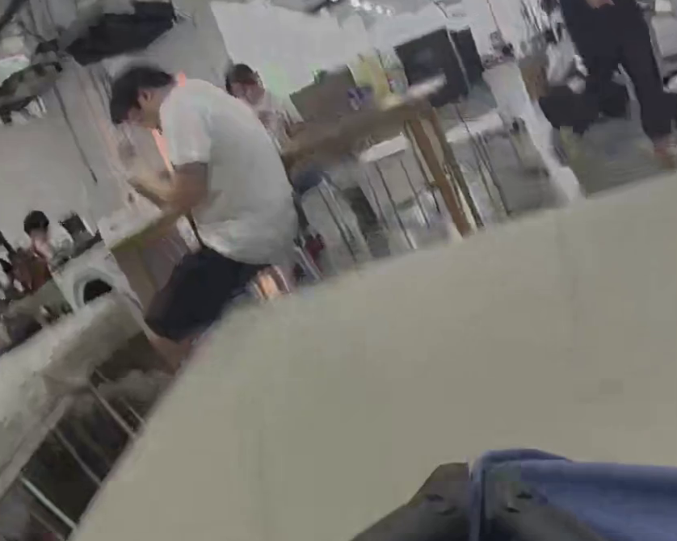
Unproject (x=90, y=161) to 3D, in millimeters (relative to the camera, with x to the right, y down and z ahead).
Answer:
(-4106, -1700, 6822)

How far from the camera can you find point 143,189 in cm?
153.0

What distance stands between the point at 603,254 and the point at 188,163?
116.0cm

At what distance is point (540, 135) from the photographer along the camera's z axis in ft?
10.846

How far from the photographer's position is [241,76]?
2469 mm

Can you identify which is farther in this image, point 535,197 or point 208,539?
point 535,197

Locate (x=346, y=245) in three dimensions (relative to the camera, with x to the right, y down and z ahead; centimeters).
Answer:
(4.6, -15.8, 297.7)

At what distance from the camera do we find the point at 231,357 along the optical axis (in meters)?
0.956

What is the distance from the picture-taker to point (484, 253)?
81.8cm

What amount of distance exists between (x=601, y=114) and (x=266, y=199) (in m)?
2.719

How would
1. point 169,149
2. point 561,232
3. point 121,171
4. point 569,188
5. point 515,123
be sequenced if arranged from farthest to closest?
point 121,171 > point 515,123 > point 569,188 > point 169,149 > point 561,232

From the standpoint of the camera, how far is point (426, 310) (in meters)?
0.735

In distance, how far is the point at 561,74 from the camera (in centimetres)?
305.8

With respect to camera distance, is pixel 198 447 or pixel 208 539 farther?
pixel 198 447

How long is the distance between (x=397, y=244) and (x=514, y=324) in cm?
205.6

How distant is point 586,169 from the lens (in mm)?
2253

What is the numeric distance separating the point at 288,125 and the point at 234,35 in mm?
5308

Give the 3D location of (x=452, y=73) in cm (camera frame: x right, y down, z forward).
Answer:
(169.2, -319.8, 684.2)

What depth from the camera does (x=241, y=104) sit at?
1516mm

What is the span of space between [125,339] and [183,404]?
107.5 cm

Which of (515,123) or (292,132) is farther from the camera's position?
(515,123)

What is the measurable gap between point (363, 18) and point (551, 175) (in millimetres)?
6040

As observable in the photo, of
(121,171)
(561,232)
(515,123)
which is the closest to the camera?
(561,232)
